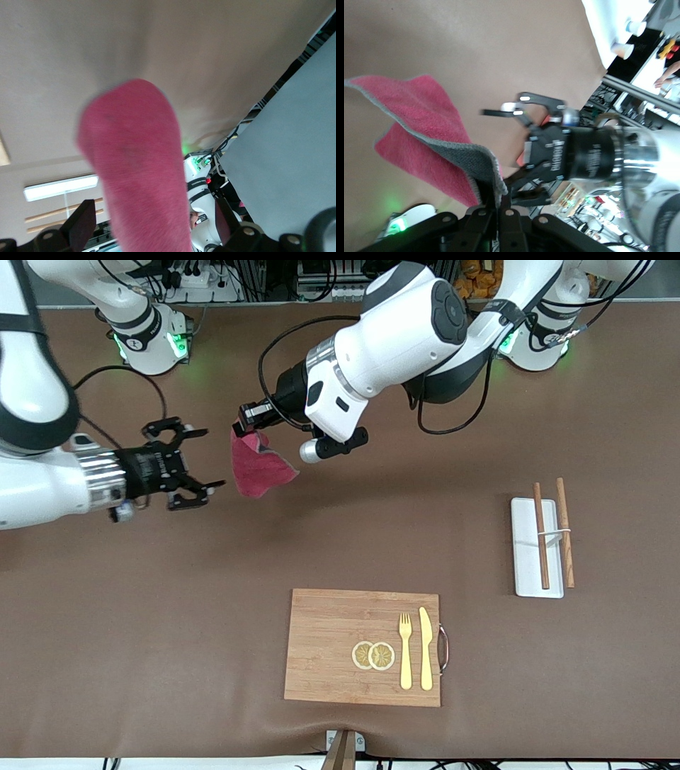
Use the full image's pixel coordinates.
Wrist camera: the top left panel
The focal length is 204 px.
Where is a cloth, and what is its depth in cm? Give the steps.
Location: (139, 168)
Opposite edges: (96, 173), (182, 163)
Size in the image = sqrt((182 - 96)^2 + (173 - 163)^2) = 87 px
Real size ≈ 9.8 cm
Depth = focal length * real size / size in the image = 204 * 9.8 / 87 = 23.0 cm
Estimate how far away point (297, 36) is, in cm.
59.0
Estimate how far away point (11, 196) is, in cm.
66.6
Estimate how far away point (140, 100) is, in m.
0.258
